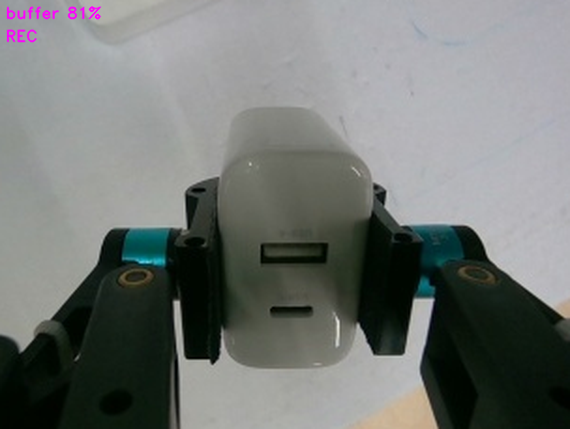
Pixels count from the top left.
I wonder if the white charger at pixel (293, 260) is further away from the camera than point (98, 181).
No.
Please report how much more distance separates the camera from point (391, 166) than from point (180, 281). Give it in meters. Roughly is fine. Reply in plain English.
My estimate is 0.18 meters.
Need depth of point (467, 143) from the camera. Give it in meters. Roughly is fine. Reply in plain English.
Close to 0.27 meters.
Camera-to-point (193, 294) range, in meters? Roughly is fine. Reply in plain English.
Around 0.08 meters.
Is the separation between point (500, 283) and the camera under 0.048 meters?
No.
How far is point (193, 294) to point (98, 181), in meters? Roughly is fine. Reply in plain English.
roughly 0.16 meters
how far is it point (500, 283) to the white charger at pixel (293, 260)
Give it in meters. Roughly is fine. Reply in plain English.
~0.04 meters
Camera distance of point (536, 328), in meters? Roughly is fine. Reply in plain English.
It's roughly 0.07 meters from the lens.
